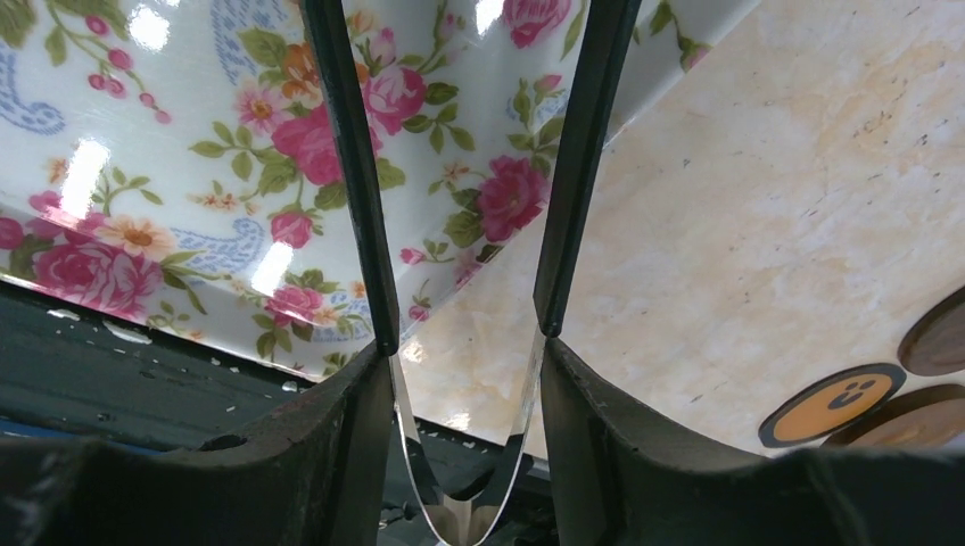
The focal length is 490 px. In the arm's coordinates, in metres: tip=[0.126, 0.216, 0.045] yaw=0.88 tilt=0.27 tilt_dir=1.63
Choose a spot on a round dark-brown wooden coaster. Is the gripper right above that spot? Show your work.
Round dark-brown wooden coaster: at (920, 421)
Spot straight below the gripper: (452, 278)
Error right in the image ≈ 0.323 m
Error up in the image ≈ -0.178 m
Image right, in the arm's axes = (cos(yaw), sin(yaw)) = (cos(0.88), sin(0.88)) = (0.637, 0.771)
Image up, in the arm's axes = (-sin(yaw), cos(yaw)) = (-0.771, 0.637)
Move = error right × image right + error up × image up = 0.323 × (0.637, 0.771) + (-0.178) × (-0.771, 0.637) = (0.343, 0.136) m
New position = tip + move = (0.126, 0.216) + (0.343, 0.136) = (0.469, 0.352) m
Length of the move = √(0.343² + 0.136²) = 0.369 m
Lined up (within 0.02 m)? 0.369 ≥ 0.02, so no
